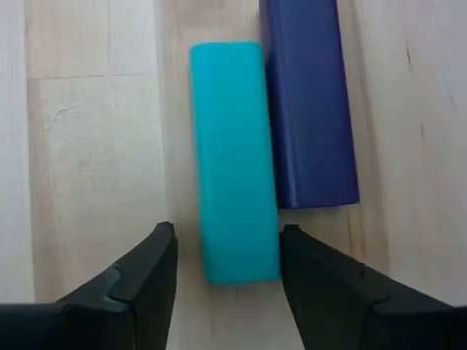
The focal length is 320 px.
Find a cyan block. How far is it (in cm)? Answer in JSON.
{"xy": [233, 158], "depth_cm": 9.9}
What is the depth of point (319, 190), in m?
0.10
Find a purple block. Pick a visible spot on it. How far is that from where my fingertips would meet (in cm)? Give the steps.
Where the fingertips would meet: at (229, 238), depth ≈ 11.0 cm
Purple block: at (307, 99), depth ≈ 10.2 cm
Forward = object depth - fingertip depth = 10.2 - 11.0 = -0.8 cm
Right of the fingertips ≈ 2.4 cm
Down from the fingertips ≈ -4.5 cm
Straight-line distance = √(forward² + right² + down²) = √((-0.8)² + 2.4² + (-4.5)²) = 5.2 cm
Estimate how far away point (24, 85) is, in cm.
10.9
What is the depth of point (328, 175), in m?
0.10
